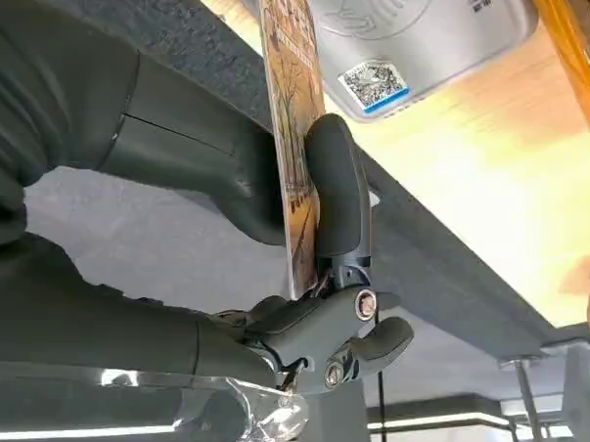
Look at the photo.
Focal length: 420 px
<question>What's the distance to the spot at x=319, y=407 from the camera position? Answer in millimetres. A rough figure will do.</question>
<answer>1037mm</answer>
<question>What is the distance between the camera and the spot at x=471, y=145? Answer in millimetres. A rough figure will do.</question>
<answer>247mm</answer>
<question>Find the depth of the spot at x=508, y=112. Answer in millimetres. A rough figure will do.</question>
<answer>226mm</answer>
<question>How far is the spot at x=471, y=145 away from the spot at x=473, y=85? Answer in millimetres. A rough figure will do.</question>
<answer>44mm</answer>
